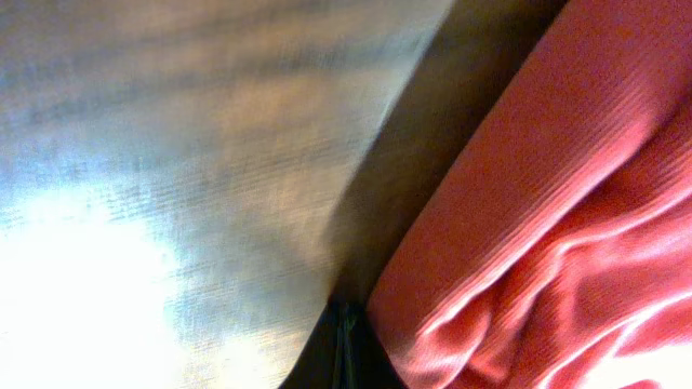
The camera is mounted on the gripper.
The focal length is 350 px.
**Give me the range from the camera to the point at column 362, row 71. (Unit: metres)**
0.061 m.

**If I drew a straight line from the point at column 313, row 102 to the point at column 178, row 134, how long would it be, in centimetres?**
2.4 cm.

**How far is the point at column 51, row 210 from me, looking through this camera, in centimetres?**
6.3 cm.

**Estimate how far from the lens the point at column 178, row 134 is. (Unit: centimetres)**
6.1 cm.

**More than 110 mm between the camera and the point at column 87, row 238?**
Nope.

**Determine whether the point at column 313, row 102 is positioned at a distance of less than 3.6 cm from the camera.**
Nope.

